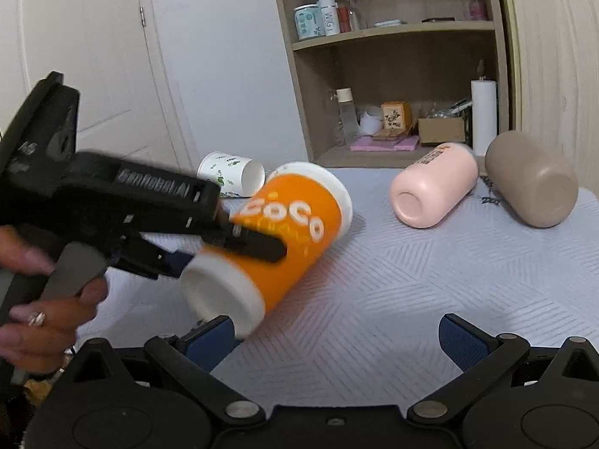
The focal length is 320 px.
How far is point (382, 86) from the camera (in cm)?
89.4
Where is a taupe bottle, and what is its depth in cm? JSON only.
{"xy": [532, 178], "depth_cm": 25.1}
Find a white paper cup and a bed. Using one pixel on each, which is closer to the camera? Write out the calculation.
White paper cup: at (230, 172), depth ≈ 41.7 cm
Bed: at (424, 291), depth ≈ 23.8 cm
Comparison: 23.8 < 41.7
Closer to the camera: bed
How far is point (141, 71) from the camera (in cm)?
107.2
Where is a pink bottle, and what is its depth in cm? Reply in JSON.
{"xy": [433, 185], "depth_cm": 27.9}
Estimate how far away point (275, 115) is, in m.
1.189
